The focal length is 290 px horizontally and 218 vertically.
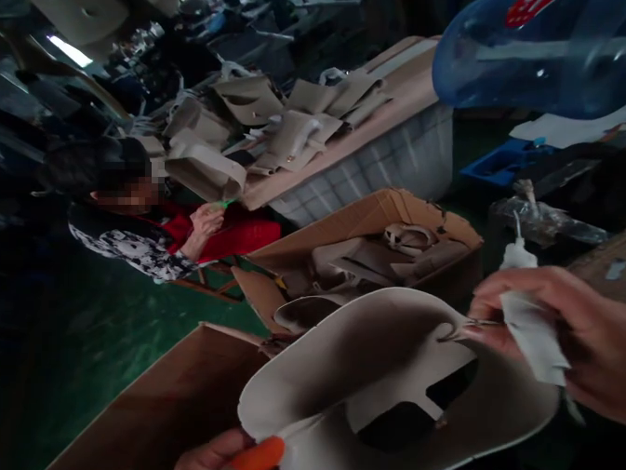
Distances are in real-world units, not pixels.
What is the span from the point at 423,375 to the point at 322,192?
0.79 meters

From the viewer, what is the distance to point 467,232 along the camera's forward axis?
0.75 metres

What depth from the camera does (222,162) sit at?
3.075 feet

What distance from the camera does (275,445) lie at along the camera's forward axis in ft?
0.61

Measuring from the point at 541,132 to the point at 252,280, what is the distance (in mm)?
1324

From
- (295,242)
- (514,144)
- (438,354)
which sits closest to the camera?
(438,354)

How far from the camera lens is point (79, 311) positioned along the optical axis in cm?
190.6

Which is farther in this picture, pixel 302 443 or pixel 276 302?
pixel 276 302

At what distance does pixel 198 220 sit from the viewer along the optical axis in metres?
0.84

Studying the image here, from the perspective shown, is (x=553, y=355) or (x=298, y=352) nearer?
(x=553, y=355)

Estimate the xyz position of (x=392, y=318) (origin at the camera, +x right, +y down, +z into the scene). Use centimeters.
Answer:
(8.1, 11.2, 28.3)

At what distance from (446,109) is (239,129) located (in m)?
0.98

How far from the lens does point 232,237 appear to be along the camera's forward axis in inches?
41.84

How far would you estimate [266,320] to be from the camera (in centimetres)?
78.2

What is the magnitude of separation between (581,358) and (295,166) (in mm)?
871

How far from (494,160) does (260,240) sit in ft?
3.37

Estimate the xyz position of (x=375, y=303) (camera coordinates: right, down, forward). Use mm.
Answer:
(58, 84, 257)

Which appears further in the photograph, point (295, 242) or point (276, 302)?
point (295, 242)

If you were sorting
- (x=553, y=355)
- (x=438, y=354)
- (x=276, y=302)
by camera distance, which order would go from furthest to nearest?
(x=276, y=302) > (x=438, y=354) > (x=553, y=355)

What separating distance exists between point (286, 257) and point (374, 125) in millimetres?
633

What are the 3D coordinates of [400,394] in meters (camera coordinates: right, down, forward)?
(0.110, 0.264, 0.331)

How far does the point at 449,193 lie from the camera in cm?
132.5

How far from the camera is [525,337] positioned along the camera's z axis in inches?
6.31
